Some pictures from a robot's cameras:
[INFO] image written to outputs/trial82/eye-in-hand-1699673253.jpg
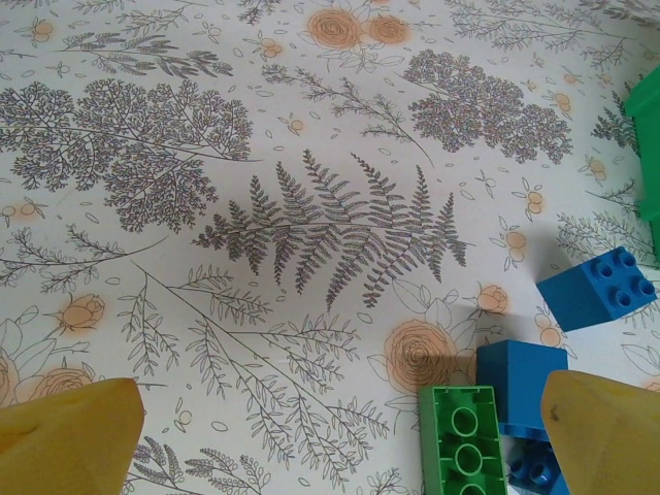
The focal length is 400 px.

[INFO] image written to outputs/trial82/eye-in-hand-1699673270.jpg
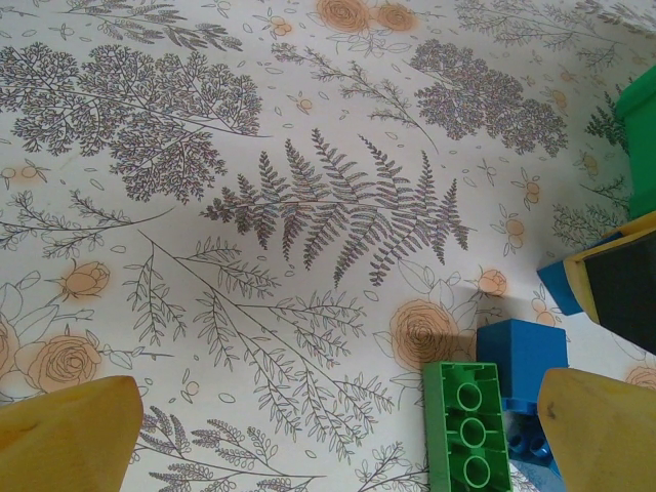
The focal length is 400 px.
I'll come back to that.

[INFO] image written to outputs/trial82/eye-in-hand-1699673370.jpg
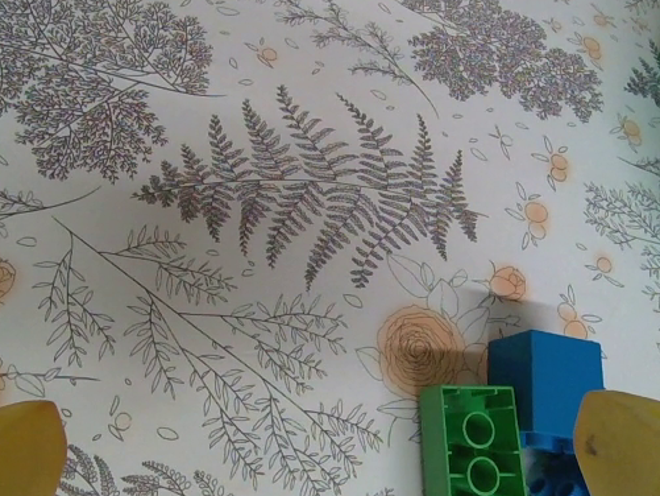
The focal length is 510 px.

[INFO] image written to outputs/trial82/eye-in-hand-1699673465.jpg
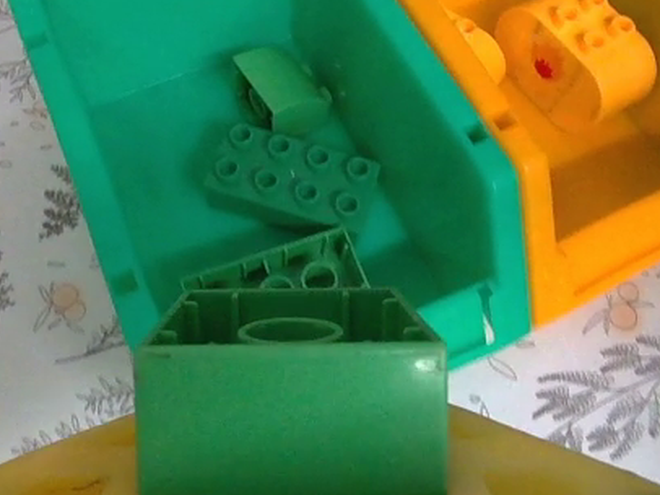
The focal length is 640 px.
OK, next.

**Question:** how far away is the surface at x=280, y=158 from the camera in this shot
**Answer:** Depth: 24.4 centimetres.

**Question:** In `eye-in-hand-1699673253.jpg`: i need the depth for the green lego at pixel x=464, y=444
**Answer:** 18.6 centimetres or so.

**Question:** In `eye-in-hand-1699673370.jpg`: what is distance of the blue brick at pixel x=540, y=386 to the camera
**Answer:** It's 19.7 centimetres away.

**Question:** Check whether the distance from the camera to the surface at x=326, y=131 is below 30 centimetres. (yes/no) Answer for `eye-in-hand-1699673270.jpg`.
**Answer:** yes

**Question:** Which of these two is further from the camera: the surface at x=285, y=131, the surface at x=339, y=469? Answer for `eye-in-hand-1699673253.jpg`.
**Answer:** I think the surface at x=285, y=131.

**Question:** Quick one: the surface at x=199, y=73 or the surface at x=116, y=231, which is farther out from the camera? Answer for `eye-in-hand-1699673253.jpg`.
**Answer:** The surface at x=199, y=73 is the farther one.

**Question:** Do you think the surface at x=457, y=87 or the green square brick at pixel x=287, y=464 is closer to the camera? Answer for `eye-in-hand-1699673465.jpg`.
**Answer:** That would be the green square brick at pixel x=287, y=464.

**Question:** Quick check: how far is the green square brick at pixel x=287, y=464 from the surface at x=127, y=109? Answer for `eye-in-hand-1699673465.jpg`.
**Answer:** It's about 23.7 centimetres.

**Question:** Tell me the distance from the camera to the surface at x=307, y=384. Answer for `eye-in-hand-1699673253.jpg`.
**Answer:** The surface at x=307, y=384 sits about 20.3 centimetres away.

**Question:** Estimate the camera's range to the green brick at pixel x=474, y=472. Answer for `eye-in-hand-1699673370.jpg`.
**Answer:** 19.8 centimetres or so.

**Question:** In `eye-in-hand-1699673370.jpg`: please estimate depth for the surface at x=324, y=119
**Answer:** Looks like 25.0 centimetres.

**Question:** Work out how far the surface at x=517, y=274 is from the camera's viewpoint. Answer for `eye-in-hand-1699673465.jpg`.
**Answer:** Close to 20.8 centimetres.

